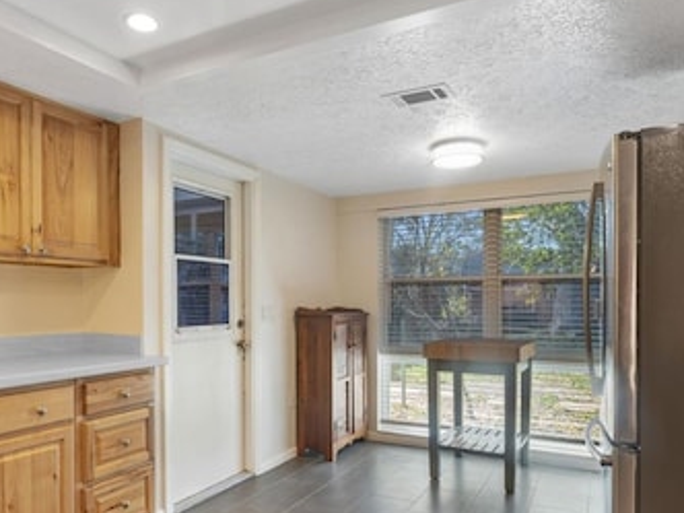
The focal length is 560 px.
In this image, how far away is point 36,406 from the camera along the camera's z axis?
217cm

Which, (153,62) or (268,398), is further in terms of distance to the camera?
(268,398)

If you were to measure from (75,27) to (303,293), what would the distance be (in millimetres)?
2770

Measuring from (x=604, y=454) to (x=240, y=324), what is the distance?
2404mm

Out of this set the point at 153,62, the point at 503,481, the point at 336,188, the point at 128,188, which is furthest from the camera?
the point at 336,188

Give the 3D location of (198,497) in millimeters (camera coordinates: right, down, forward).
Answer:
(-893, 1492, 3238)

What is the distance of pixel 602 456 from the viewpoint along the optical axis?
222 centimetres

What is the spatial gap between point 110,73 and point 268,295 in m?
2.01

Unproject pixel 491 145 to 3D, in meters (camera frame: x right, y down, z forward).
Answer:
(0.91, -0.68, 3.67)

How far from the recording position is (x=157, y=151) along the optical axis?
3111 millimetres

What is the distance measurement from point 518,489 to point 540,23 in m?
2.77

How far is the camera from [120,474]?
2548mm

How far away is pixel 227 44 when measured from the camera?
237 cm

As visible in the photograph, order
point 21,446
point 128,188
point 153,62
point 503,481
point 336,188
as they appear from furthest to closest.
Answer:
point 336,188, point 503,481, point 128,188, point 153,62, point 21,446

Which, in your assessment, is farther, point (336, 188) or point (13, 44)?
point (336, 188)

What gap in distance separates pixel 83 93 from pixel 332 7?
1.30 meters

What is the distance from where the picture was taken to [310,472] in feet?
12.6

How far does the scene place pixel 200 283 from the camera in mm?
3526

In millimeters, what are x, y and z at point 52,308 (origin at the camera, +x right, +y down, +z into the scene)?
(-1599, 286, 2907)

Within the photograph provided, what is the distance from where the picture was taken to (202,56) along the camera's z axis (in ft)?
7.99

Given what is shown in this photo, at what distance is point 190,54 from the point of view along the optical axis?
2.45 m

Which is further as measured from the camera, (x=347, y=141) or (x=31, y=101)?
(x=347, y=141)

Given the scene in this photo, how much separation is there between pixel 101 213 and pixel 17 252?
53cm
